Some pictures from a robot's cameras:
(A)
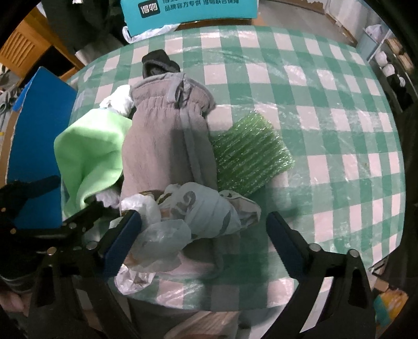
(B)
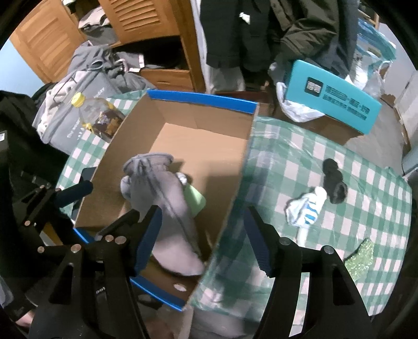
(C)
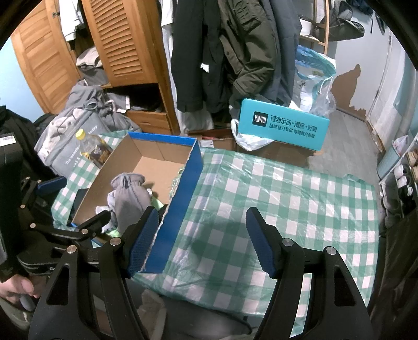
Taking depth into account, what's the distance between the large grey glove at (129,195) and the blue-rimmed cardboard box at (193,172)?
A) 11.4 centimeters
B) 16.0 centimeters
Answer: B)
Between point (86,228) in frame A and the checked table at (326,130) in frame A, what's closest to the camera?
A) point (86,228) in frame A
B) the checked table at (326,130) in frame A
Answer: A)
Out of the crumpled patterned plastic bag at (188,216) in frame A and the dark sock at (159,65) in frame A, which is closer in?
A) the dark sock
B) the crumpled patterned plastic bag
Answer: B)
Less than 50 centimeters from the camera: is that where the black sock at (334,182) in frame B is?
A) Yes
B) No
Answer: A)
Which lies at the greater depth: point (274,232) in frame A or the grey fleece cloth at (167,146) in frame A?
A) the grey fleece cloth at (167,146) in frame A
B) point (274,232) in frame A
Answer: A)
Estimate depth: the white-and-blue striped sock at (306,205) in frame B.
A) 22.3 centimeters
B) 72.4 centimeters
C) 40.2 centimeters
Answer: A)
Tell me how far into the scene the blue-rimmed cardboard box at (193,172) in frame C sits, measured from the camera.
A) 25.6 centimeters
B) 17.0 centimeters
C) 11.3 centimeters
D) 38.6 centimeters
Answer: D)
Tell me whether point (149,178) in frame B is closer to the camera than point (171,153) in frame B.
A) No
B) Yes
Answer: B)
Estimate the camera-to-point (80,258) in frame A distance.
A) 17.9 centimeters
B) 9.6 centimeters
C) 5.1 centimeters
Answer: C)
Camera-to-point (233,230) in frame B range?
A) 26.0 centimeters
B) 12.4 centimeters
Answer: A)
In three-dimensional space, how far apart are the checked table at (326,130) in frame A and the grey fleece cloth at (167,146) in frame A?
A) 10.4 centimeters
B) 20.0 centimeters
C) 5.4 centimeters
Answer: B)
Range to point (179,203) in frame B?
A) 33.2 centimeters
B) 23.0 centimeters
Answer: B)
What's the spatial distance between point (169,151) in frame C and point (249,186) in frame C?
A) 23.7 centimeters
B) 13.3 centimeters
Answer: A)
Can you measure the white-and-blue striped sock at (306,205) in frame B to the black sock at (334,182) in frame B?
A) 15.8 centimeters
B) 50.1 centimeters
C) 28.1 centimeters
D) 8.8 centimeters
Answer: D)
